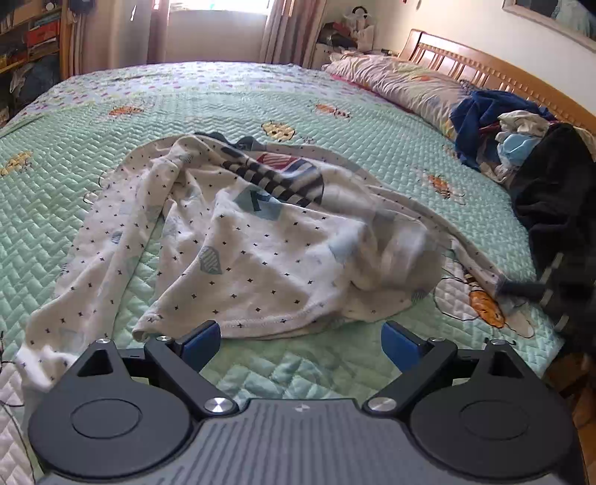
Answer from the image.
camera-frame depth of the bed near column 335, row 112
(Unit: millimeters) 734 millimeters
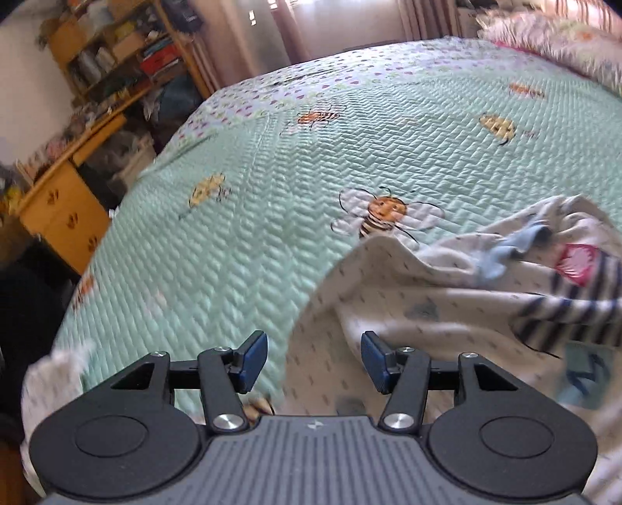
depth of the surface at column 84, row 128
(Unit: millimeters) 1268 millimeters
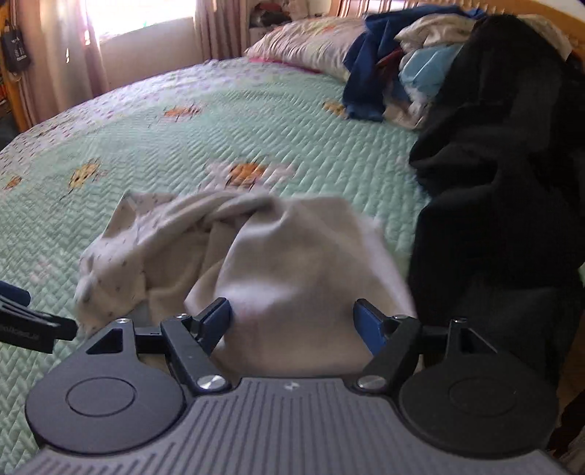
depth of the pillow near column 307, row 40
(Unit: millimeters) 872 millimeters
